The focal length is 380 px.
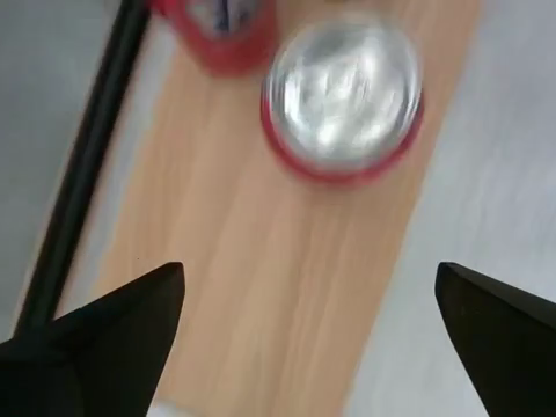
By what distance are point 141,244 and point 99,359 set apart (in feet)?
0.68

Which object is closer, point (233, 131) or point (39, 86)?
point (233, 131)

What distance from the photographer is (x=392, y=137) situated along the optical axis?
131 mm

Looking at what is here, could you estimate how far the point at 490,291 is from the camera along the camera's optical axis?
0.276 feet

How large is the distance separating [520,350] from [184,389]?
23.4cm

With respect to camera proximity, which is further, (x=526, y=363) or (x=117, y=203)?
(x=117, y=203)

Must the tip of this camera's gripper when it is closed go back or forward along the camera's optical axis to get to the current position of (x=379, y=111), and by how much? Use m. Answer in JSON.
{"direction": "forward", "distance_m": 0.022}

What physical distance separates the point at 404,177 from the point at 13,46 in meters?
1.34

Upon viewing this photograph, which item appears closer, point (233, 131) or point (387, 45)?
point (387, 45)

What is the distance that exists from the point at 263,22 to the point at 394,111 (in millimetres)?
111

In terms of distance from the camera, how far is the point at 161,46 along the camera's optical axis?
1.004 ft

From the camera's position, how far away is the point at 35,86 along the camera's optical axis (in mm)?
1114

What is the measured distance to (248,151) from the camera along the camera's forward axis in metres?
0.26

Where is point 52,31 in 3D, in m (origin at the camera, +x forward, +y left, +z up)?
(1.113, 0.679, 0.532)

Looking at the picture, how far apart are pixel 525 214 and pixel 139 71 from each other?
322 millimetres

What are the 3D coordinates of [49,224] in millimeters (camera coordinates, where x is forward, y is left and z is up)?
(303, 188, -13)

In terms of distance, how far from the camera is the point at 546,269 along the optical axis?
0.28 meters

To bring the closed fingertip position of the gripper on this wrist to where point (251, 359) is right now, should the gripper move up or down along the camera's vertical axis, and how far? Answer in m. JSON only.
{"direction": "down", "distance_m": 0.082}

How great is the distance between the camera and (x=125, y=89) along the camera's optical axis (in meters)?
0.31

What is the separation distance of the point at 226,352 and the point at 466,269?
194 millimetres

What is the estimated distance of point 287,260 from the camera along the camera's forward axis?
0.25 meters

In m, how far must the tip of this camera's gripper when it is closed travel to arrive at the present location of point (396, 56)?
0.08

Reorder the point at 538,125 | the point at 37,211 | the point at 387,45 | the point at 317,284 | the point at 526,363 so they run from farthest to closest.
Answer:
the point at 37,211, the point at 538,125, the point at 317,284, the point at 387,45, the point at 526,363

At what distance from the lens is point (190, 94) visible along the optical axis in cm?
26.1

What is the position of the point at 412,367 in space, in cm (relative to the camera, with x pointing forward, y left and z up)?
(28.4, -10.3, -12.1)

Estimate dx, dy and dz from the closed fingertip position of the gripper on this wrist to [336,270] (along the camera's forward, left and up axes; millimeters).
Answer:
(139, -30, -21)

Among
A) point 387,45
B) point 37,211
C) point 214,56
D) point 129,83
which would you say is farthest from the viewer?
point 37,211
